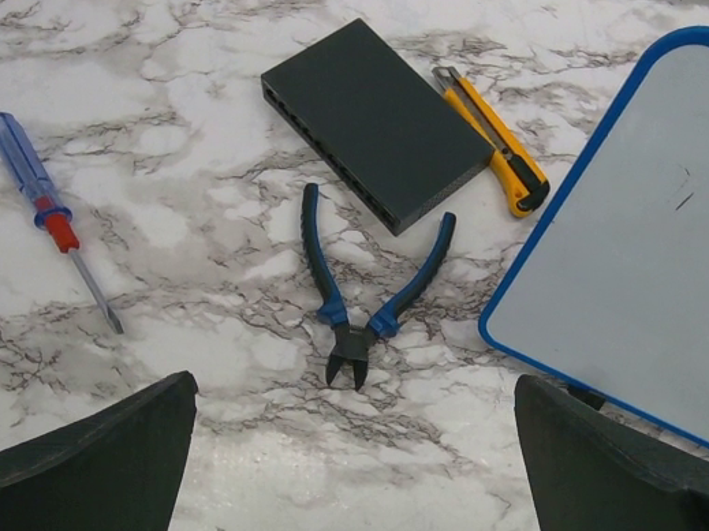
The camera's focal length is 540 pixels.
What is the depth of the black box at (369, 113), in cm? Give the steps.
Actual size ≈ 16.1 cm
Edge pixels: (307, 48), (448, 195)
Size in pixels = √((448 − 307)² + (195 − 48)²) = 204 px
Depth = focal length × actual size / size in pixels = 540 × 16.1 / 204 = 42.6 cm
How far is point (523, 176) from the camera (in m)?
0.41
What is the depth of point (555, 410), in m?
0.12
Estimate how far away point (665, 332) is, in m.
0.30
